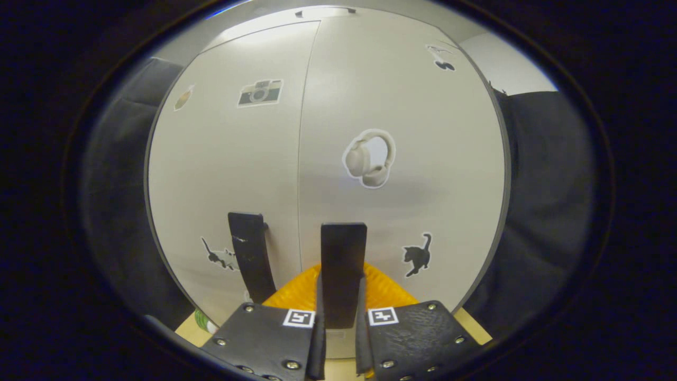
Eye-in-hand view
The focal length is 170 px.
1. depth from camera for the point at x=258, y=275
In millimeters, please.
around 109 millimeters
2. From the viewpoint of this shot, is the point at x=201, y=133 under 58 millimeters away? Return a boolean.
false
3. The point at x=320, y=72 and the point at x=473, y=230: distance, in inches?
around 10.0 inches
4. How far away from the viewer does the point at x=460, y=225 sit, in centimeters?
around 14.5 centimeters
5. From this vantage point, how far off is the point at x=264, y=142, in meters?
around 0.127 meters
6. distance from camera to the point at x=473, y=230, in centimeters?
around 14.8 centimeters
